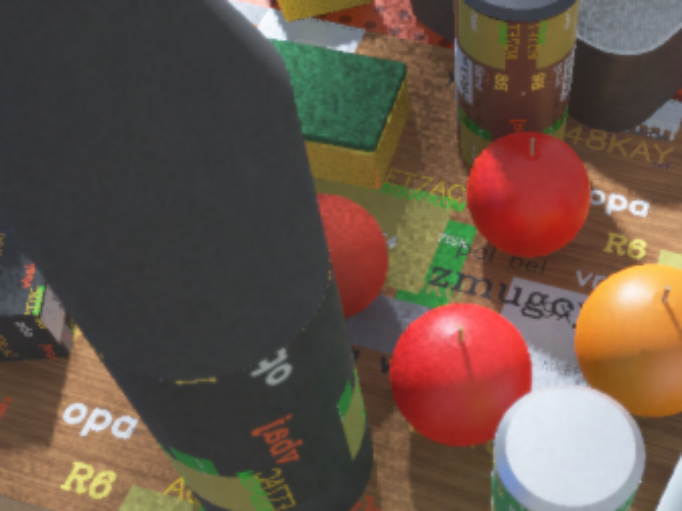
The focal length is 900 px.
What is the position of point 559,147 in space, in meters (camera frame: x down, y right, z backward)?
(-0.059, 0.117, -0.480)

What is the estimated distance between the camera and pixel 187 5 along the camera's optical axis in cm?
23.9

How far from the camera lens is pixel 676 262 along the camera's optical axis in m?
0.498

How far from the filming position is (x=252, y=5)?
0.670 m

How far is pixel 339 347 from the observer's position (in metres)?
0.349

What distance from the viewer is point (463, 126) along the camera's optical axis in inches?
21.09

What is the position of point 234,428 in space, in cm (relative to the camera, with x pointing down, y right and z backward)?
(6.3, -3.7, -33.2)

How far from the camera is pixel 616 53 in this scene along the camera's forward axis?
52.0 cm

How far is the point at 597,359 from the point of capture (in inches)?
16.10

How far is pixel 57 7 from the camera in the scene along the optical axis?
224mm

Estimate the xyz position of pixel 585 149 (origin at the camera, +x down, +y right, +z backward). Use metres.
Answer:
(-0.067, 0.153, -0.559)

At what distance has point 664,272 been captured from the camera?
1.359 feet
